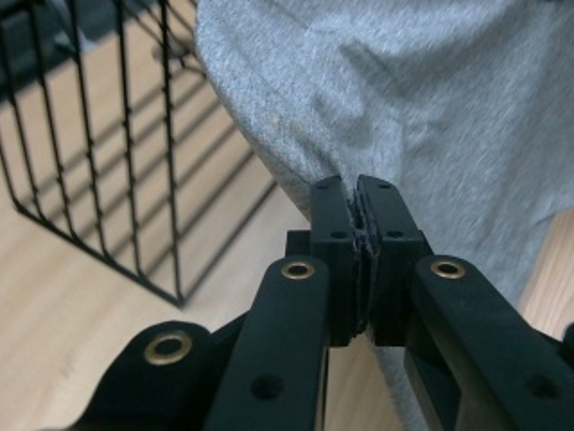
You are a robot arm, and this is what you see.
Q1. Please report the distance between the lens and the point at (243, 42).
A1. Roughly 14.9 cm.

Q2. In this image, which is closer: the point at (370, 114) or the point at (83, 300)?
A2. The point at (370, 114) is nearer the lens.

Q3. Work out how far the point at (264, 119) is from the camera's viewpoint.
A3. 13.1 cm from the camera.

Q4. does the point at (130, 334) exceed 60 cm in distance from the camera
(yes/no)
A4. No

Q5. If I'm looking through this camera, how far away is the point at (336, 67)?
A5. Around 15.9 cm.

